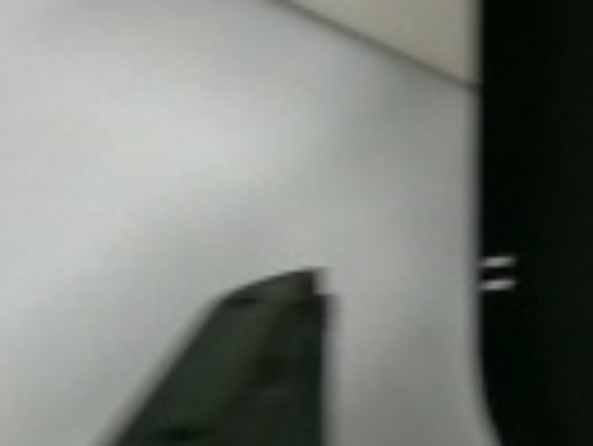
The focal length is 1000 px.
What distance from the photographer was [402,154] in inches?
11.27

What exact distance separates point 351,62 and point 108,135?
7.6 centimetres

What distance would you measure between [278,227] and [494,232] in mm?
101

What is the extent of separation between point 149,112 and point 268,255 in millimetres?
67

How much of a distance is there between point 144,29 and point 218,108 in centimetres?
4.5

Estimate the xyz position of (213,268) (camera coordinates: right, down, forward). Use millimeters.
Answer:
(-20, 12, 259)

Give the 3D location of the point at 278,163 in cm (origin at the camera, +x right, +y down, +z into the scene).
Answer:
(-0.4, -1.6, 28.5)

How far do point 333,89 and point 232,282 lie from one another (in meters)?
0.08

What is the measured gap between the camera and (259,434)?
0.08 meters

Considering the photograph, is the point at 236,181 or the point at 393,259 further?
the point at 236,181

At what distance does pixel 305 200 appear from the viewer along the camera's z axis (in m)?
0.27

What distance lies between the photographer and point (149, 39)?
0.33 meters

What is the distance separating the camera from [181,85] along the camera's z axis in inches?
12.24

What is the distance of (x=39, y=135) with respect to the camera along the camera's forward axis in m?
0.30

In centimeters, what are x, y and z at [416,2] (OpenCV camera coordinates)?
(3.5, -6.3, 29.2)

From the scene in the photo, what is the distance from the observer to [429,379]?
0.23 meters

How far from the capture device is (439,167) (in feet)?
0.92

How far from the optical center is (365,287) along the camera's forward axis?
0.25 metres
